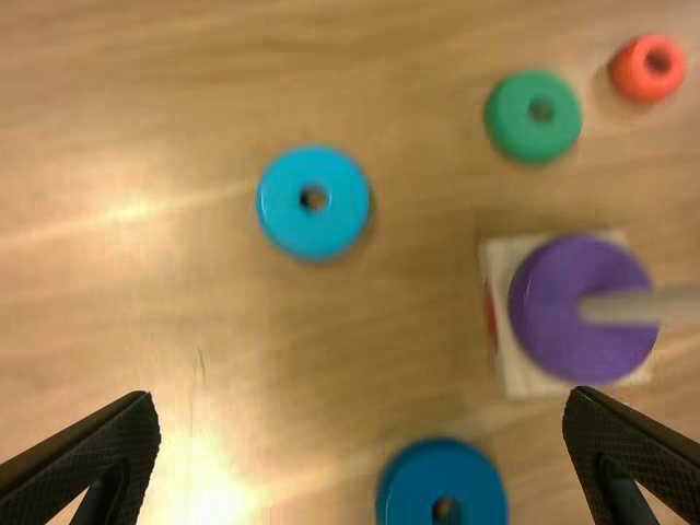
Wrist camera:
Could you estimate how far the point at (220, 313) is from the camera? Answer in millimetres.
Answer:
230
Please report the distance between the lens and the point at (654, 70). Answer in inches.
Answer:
10.6
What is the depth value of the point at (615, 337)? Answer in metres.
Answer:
0.210
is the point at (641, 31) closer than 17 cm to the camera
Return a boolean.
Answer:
false
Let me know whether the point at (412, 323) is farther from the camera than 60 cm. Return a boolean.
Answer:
false
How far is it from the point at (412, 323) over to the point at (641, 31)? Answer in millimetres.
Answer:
259
